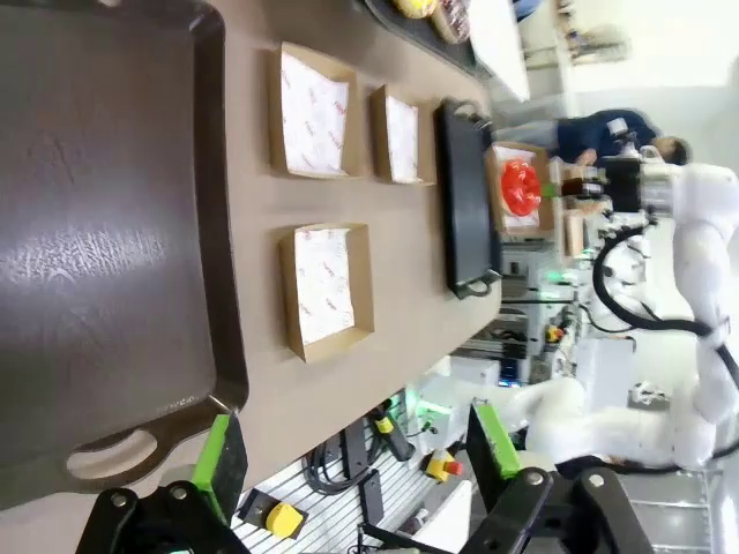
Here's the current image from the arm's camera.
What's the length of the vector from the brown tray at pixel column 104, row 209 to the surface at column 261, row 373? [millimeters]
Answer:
roughly 229mm
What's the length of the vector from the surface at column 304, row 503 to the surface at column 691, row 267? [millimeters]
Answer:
roughly 757mm
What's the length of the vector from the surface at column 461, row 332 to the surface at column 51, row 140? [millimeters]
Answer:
roughly 778mm
